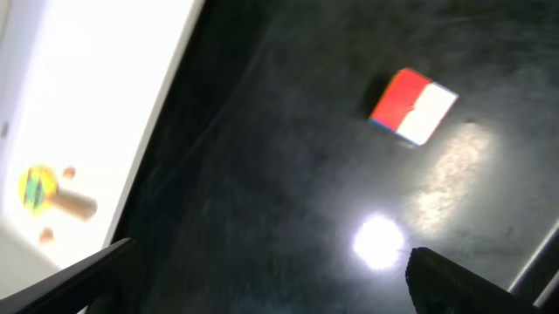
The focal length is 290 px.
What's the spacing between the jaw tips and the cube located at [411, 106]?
8.0 inches
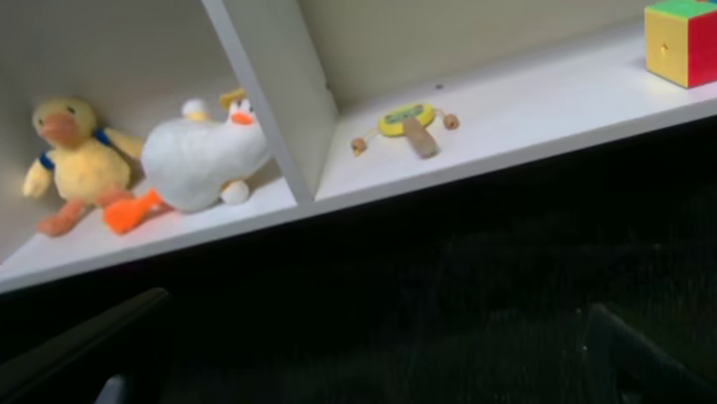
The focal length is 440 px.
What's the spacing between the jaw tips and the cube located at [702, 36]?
11.7 inches
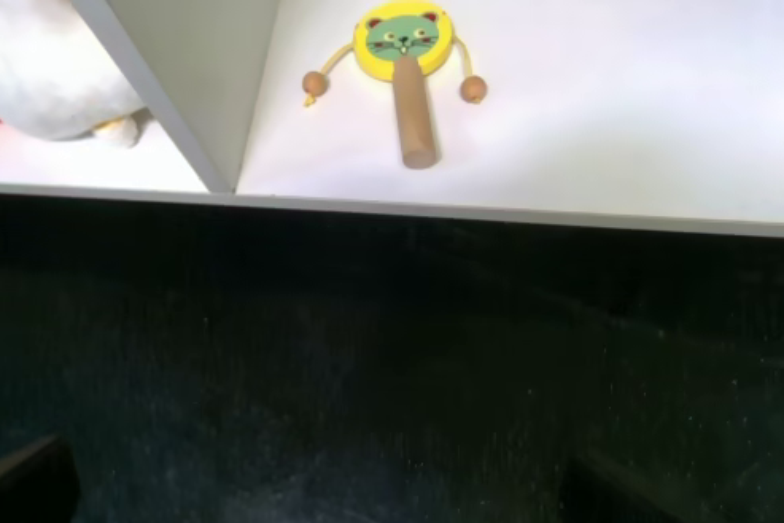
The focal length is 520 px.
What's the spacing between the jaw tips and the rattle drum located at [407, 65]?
8.5 inches
